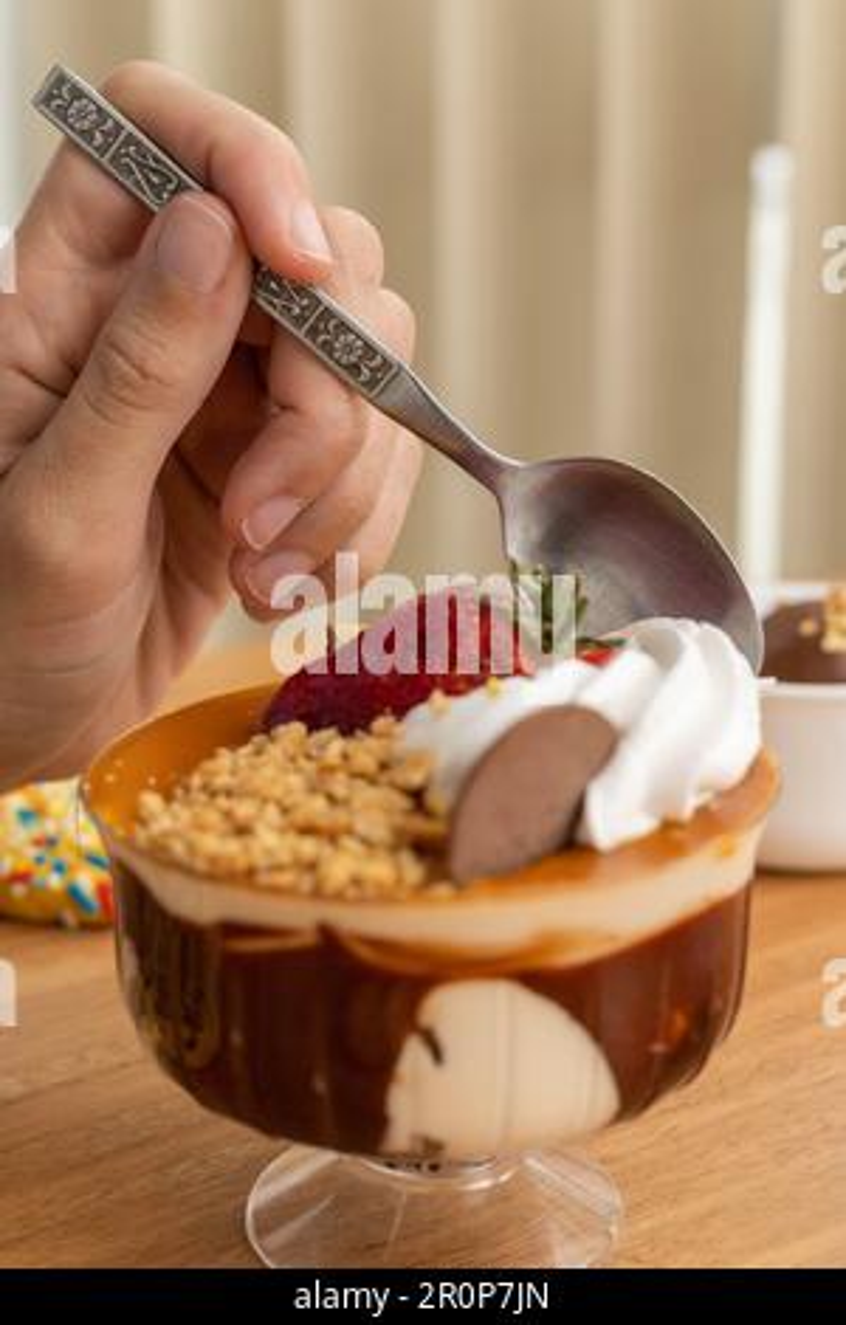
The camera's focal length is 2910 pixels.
**What's the range from the camera to the whipped cream swirl (meters)?**
Approximately 0.404 m.

**What's the range from the camera to the metal spoon (meters)?**
Approximately 0.505 m.

**What's the range from the camera to the spoon bowl at (624, 545) (meters)?**
Approximately 0.503 m.

**What's the range from the camera to the dessert in glass (meters)?**
Approximately 0.375 m.

**What's the range from the camera to point (697, 663) (meters)?**
Approximately 0.418 m.

**What's the range from the camera to the chocolate cookie (meters)?**
Approximately 0.386 m.

